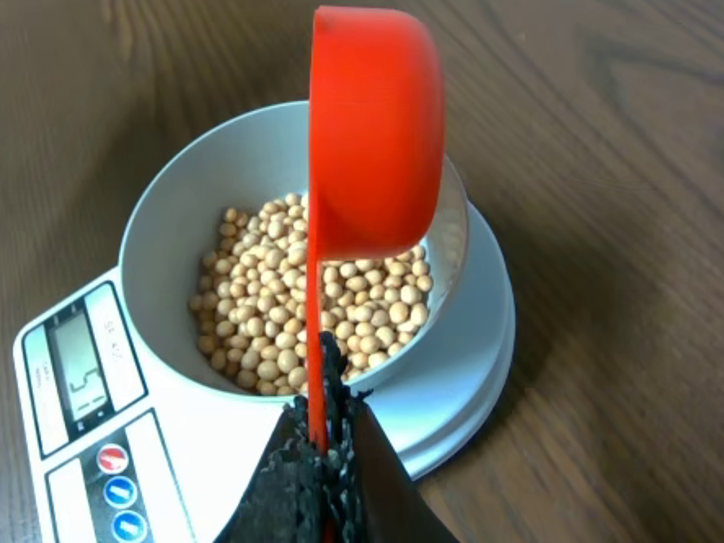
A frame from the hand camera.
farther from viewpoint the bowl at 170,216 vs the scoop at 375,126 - The bowl.
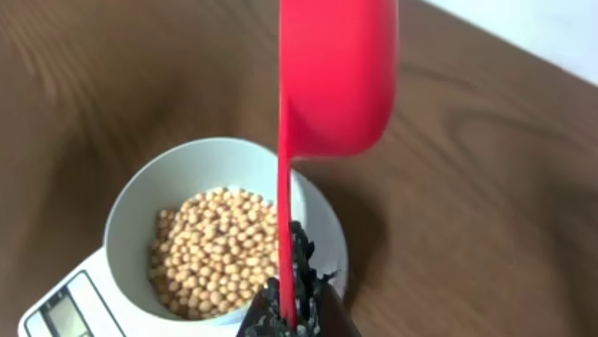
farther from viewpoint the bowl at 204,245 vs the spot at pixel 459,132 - The spot at pixel 459,132.
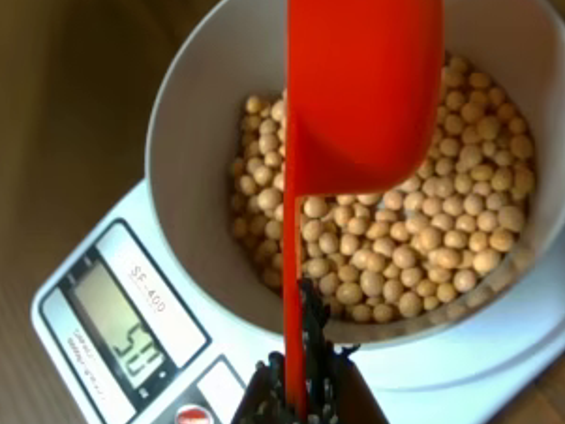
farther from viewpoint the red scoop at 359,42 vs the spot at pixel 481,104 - The spot at pixel 481,104.
